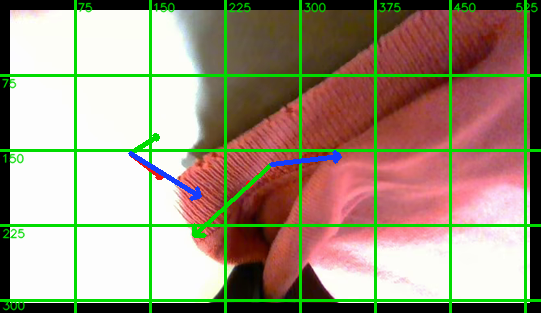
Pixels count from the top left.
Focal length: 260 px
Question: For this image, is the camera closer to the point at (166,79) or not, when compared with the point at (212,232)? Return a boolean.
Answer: true

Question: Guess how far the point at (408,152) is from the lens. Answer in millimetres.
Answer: 70

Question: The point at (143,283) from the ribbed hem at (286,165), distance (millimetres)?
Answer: 101

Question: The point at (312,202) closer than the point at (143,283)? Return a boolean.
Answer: true

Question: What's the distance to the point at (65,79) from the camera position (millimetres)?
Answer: 68

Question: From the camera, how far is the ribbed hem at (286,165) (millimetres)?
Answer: 76

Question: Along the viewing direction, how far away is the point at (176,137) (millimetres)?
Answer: 75

